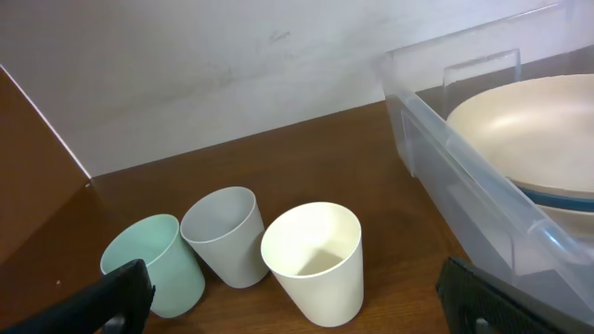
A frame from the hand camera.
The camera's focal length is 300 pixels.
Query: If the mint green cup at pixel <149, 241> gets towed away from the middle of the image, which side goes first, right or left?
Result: left
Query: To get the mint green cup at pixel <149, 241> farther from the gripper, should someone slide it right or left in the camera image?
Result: left
